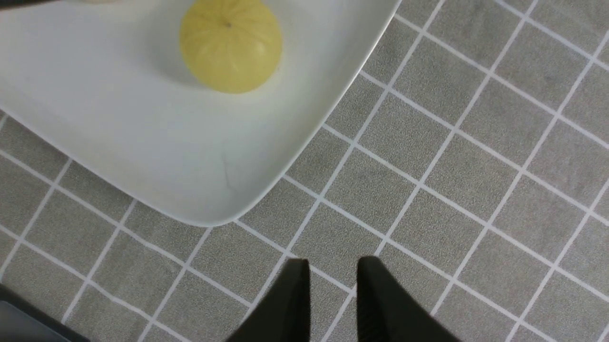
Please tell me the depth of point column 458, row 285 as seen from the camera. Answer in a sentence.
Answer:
The estimated depth of point column 458, row 285 from the camera is 0.270 m.
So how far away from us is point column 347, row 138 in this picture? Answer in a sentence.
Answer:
The distance between the camera and point column 347, row 138 comes out to 0.271 m.
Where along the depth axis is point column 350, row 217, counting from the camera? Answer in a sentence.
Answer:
The estimated depth of point column 350, row 217 from the camera is 0.271 m.
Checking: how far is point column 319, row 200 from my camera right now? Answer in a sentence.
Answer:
Relative to the camera, point column 319, row 200 sits at a depth of 0.272 m.
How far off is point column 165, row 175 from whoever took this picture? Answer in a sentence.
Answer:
The camera is separated from point column 165, row 175 by 0.267 m.
